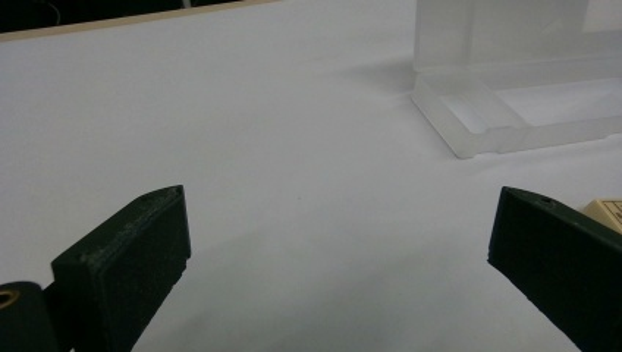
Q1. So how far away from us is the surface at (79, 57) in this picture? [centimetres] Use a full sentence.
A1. Looking through the camera, the surface at (79, 57) is about 28.1 centimetres away.

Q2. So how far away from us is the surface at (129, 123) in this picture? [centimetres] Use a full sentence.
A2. Looking through the camera, the surface at (129, 123) is about 21.7 centimetres away.

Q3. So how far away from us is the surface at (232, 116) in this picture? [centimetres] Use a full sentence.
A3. Looking through the camera, the surface at (232, 116) is about 22.4 centimetres away.

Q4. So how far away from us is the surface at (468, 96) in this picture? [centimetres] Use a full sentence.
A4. Looking through the camera, the surface at (468, 96) is about 24.0 centimetres away.

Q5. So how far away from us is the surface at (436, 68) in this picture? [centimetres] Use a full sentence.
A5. Looking through the camera, the surface at (436, 68) is about 23.4 centimetres away.

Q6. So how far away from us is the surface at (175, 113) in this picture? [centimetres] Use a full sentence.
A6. Looking through the camera, the surface at (175, 113) is about 22.6 centimetres away.

